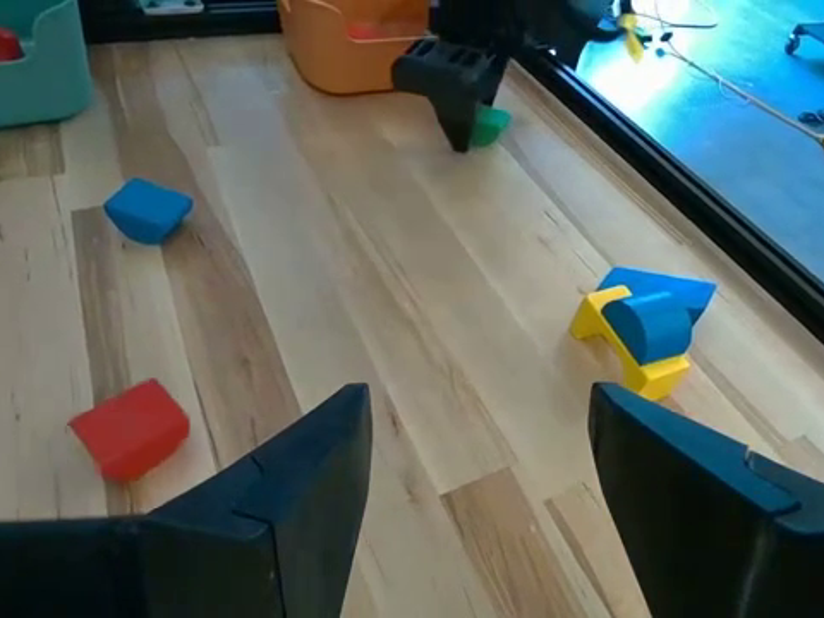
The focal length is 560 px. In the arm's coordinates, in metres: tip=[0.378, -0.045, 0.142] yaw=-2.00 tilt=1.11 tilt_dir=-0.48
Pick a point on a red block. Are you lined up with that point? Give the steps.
Red block: at (129, 426)
Where the gripper would land if lowered vertically: (415, 616)
Gap right in the image: about -0.125 m
Gap up in the image: about 0.061 m
Image right, in the arm's axes = (cos(yaw), sin(yaw)) = (cos(-2.00), sin(-2.00)) = (-0.416, -0.909)
Image up, in the arm's axes = (-sin(yaw), cos(yaw)) = (0.909, -0.416)
Move = gap right * image right + gap up * image up = -0.125 * (-0.416, -0.909) + 0.061 * (0.909, -0.416) = (0.107, 0.088) m
Target = tip + move = (0.378, -0.045) + (0.107, 0.088) = (0.485, 0.043) m
Distance to move = sqrt(0.107^2 + 0.088^2) = 0.139 m
Lined up (within 0.02 m)? 0.139 >= 0.02, so no
